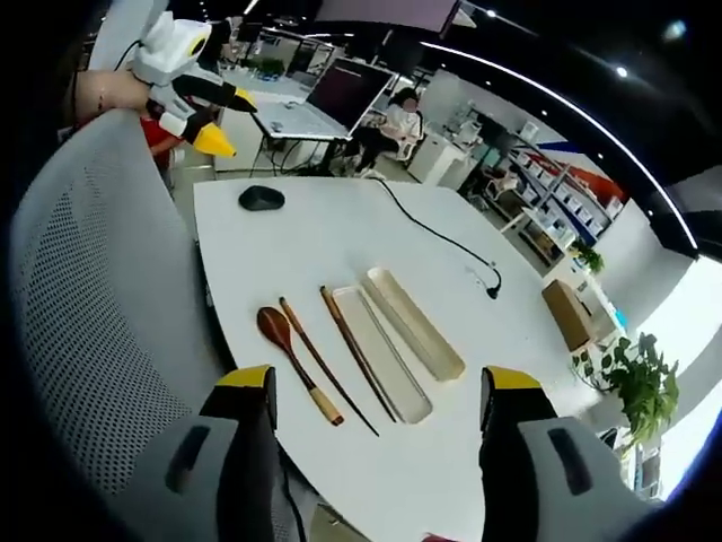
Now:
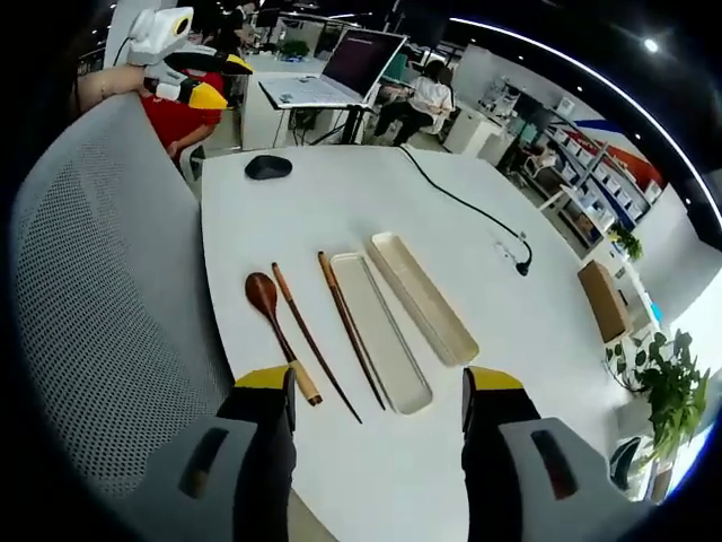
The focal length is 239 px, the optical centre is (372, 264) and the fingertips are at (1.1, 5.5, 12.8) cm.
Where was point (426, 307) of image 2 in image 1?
[419, 334]
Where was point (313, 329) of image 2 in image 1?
[326, 359]
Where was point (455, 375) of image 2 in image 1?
[448, 388]
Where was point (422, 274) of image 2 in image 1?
[412, 305]
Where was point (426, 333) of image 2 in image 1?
[421, 356]
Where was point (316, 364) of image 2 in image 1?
[334, 389]
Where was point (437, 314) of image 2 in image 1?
[428, 339]
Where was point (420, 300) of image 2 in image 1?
[413, 327]
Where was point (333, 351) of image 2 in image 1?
[346, 377]
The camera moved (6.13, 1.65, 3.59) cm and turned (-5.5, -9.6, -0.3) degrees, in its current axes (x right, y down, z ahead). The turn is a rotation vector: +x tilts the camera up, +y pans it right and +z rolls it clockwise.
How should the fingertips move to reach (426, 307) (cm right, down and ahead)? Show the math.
Same point in image 1: (419, 334)
Lens distortion: small
Corrected for the turn = (419, 334) rotated by (5.5, 9.6, 0.3) degrees = (460, 313)
Parallax in x = 460 - 426 = 34 px
Pixels from centre = 460 - 372 = 88 px
Depth = (focal length × move right - pixels from centre × move ahead) / parallax = (239 × 6.13 - 88 × 3.59) / 34 = (1465.07 - 315.92) / 34 = 1149.15 / 34 = 33.8 cm
Right of the camera ≈ 8.0 cm
Down from the camera ≈ 6.2 cm
Offset = (right, down, depth) - fingertips = (8.0, 6.2, 33.8) - (1.1, 5.5, 12.8) = (6.9, 0.7, 21.0) cm
Between the fingers? no
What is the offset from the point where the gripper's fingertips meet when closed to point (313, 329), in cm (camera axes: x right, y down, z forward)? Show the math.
Same point in image 1: (326, 359)
Lens distortion: small
Corrected for the turn = (326, 359) rotated by (5.5, 9.6, 0.3) degrees = (367, 332)
Parallax in x = 367 - 313 = 54 px
Pixels from centre = 367 - 372 = -5 px
Depth = (focal length × move right - pixels from centre × move ahead) / parallax = (239 × 6.13 - (-5) × 3.59) / 54 = (1465.07 - (-17.95)) / 54 = 1483.02 / 54 = 27.5 cm
Right of the camera ≈ -7.1 cm
Down from the camera ≈ 7.9 cm
Offset = (right, down, depth) - fingertips = (-7.1, 7.9, 27.5) - (1.1, 5.5, 12.8) = (-8.2, 2.4, 14.7) cm
Between the fingers? no
